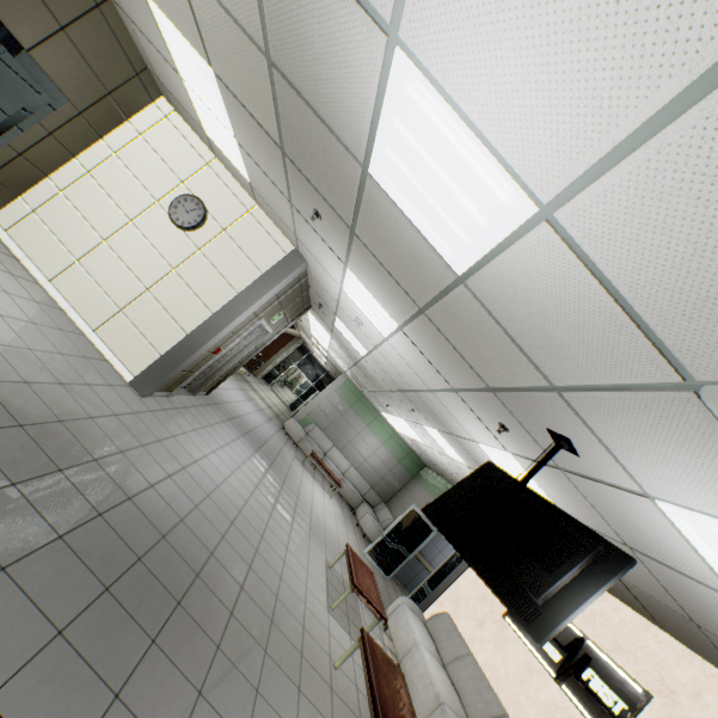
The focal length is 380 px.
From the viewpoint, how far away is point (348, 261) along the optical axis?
14.6ft

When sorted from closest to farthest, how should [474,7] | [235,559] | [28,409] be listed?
[474,7], [28,409], [235,559]

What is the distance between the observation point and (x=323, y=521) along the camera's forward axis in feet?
31.2

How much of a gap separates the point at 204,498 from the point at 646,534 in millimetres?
4814

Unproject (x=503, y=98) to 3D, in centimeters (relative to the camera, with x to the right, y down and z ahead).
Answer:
(54, -97, 145)

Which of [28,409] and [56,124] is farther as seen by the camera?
[56,124]

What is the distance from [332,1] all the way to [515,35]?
1.03 m

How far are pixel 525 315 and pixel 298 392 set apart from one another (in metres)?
37.6

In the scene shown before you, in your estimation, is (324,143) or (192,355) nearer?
(324,143)

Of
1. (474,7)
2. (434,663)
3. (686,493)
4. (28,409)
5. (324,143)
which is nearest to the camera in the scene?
(474,7)

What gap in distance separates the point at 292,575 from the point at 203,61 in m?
6.30

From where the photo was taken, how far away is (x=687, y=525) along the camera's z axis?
98.7 inches

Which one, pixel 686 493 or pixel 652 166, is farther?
pixel 686 493

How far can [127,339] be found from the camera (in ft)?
19.1

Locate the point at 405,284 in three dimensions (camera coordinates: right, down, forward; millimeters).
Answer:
(427, -678, 3523)

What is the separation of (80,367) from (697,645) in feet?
25.5

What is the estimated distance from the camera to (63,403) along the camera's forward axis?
3962mm

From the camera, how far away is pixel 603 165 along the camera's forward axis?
52.5 inches

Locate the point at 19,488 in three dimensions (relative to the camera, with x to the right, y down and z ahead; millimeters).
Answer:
(-2438, 929, 2728)

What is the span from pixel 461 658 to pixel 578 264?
7.02 metres

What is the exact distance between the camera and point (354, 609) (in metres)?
6.67

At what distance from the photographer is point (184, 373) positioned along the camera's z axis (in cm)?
645

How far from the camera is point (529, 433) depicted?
12.0 feet
